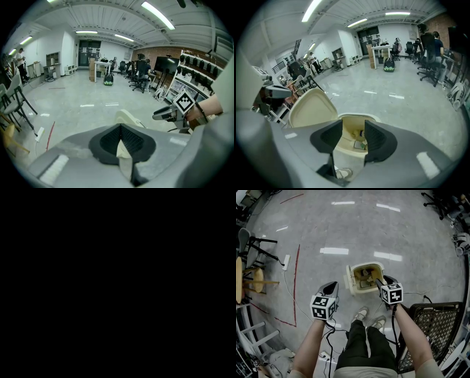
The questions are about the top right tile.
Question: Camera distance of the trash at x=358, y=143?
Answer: 0.444 meters

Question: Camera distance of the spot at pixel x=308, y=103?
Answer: 0.165 meters

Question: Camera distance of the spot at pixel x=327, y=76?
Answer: 2.985 meters

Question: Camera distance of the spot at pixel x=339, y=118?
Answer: 0.317 meters

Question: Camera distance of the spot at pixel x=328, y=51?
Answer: 3.252 meters

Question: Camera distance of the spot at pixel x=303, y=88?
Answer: 1.088 meters

